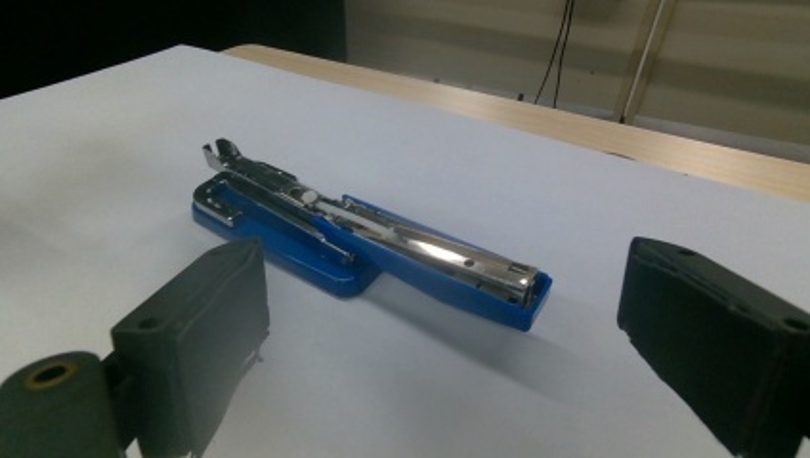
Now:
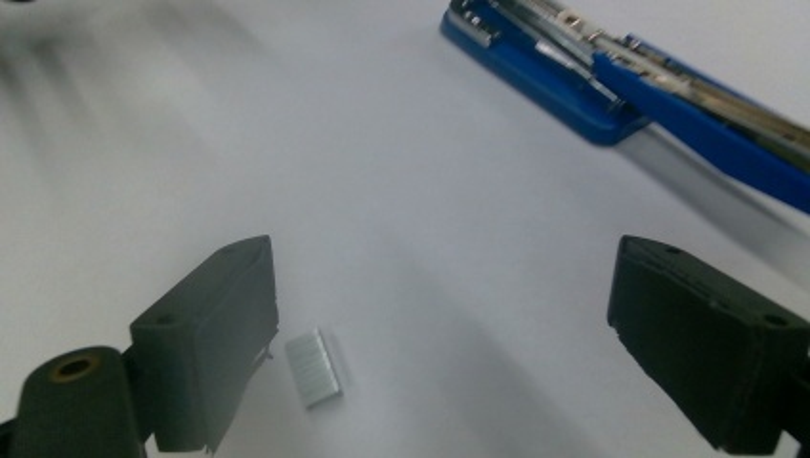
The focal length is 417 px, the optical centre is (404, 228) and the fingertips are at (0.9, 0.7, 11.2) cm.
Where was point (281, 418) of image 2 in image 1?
out of view
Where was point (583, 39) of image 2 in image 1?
[306, 206]
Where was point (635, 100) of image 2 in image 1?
[359, 251]
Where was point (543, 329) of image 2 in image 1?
out of view
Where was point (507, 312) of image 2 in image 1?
out of view
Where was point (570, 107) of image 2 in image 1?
[312, 267]
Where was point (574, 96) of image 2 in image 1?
[314, 257]
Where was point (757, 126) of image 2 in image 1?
[445, 258]
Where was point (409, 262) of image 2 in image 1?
out of view
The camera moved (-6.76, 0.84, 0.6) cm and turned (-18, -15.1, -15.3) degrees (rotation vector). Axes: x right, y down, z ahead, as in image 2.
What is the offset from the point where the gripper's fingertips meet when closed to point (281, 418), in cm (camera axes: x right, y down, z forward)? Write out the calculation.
Same point in image 1: out of view, so can't triangulate
Depth ≈ 14.2 cm
Right of the camera = (x - centre x) · depth / focal length = (281 - 404) · 14.2 / 417 = -4.2 cm
Down from the camera = (y - centre y) · depth / focal length = (418 - 228) · 14.2 / 417 = 6.5 cm
From the fingertips = (right, down, depth) - fingertips = (-4.2, 6.5, 14.2) - (0.9, 0.7, 11.2) = (-5.1, 5.8, 3.0) cm
Would the fingertips close on that exact spot? no
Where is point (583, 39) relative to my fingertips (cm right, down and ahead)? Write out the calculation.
Same point in image 1: (306, 206)
Lens distortion: small
Without the rotation = (306, 206) rotated by (18, 15.1, 15.3) degrees = (442, 59)
Parallax in x = 442 - 583 = -141 px
Pixels from centre = 442 - 404 = 38 px
Depth = (focal length · move right - pixels from centre · move ahead) / parallax = (417 · (-6.76) - 38 · 0.6) / (-141) = (-2818.92 - 22.8) / (-141) = -2841.72 / (-141) = 20.2 cm
Right of the camera = (x - centre x) · depth / focal length = (583 - 404) · 20.2 / 417 = 8.7 cm
Down from the camera = (y - centre y) · depth / focal length = (39 - 228) · 20.2 / 417 = -9.2 cm
From the fingertips = (right, down, depth) - fingertips = (8.7, -9.2, 20.2) - (0.9, 0.7, 11.2) = (7.8, -9.9, 9.0) cm
Would the fingertips close on that exact spot? no
